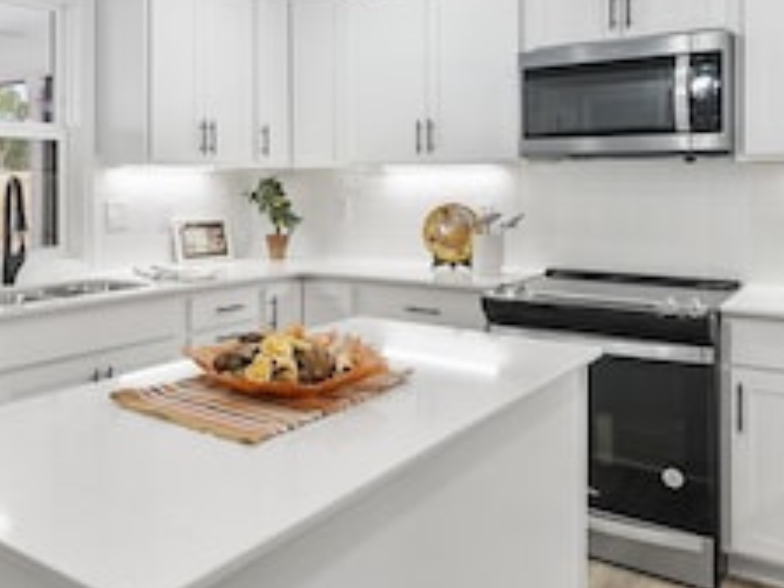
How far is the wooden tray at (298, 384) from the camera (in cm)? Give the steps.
Edge pixels: (203, 377), (389, 365)
True size: about 35.7 cm
Size in pixels = sqrt((389 - 203)^2 + (377 - 365)^2) = 186 px
Focal length: about 900 px
Distance from the camera = focal length * true size / size in pixels = 900 * 35.7 / 186 = 172.7 cm
